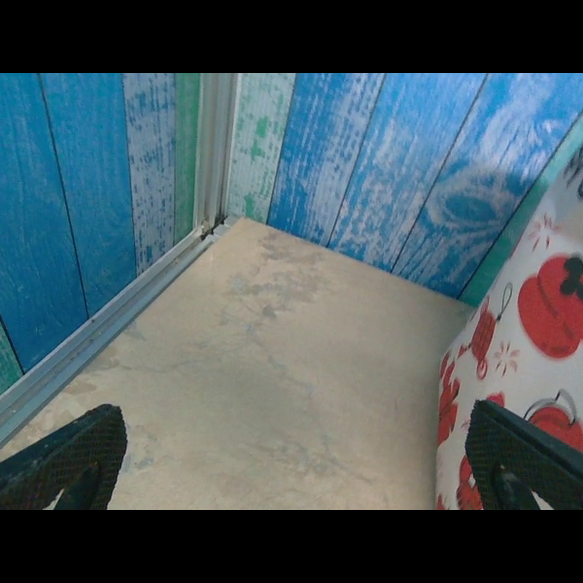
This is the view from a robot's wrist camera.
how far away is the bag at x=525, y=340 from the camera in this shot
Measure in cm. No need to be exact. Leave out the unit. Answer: 22
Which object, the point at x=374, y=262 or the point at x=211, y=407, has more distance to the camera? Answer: point at x=374, y=262
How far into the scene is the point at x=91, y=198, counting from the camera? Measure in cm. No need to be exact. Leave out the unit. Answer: 34
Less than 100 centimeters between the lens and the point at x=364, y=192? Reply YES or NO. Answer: YES
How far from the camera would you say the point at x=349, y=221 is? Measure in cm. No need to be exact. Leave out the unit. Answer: 50
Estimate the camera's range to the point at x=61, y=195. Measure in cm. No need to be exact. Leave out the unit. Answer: 31
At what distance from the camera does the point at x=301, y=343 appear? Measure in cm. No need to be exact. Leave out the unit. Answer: 39
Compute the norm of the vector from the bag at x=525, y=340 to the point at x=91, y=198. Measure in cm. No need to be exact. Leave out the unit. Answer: 36
